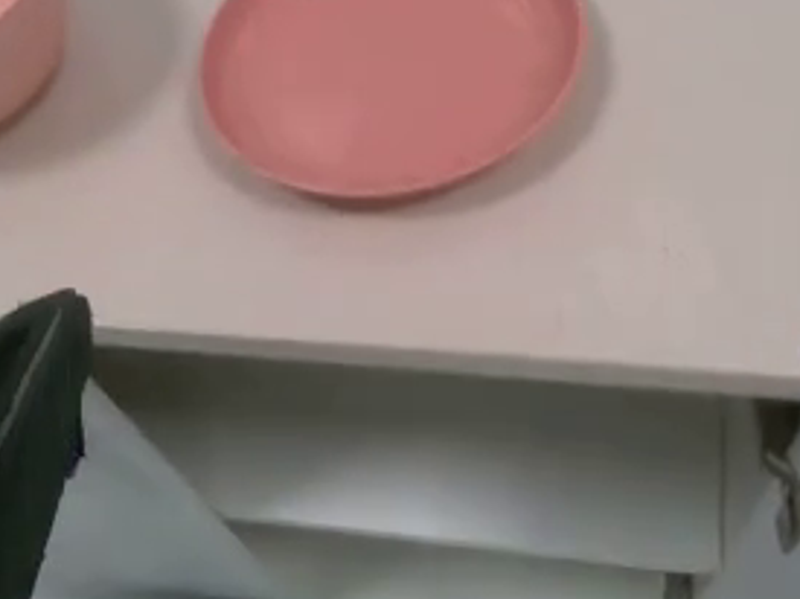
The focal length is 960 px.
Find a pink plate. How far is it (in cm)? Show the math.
Pixel: (391, 53)
Endpoints: (199, 77), (587, 38)
Size in the image = √((587 - 199)² + (77 - 38)²) = 390 px
True size ≈ 17.4 cm
Distance = focal length · true size / size in the image = 960 · 17.4 / 390 = 42.8 cm
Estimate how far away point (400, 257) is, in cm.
38.3
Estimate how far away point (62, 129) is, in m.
0.439
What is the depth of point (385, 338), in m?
0.372
